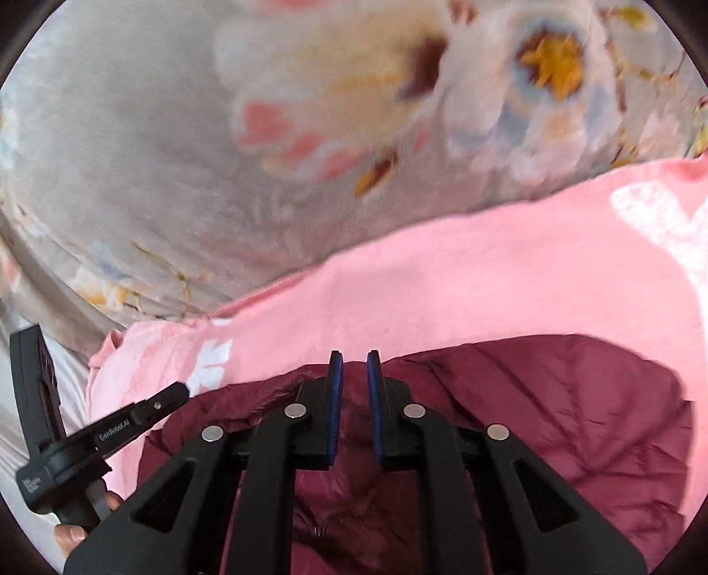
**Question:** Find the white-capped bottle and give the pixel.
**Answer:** Not found

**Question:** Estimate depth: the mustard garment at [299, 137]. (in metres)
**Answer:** Not in frame

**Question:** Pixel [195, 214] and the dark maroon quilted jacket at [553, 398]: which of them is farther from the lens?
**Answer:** Pixel [195, 214]

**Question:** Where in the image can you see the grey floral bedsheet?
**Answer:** [155, 155]

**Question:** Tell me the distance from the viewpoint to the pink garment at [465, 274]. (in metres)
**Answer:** Around 0.211 m

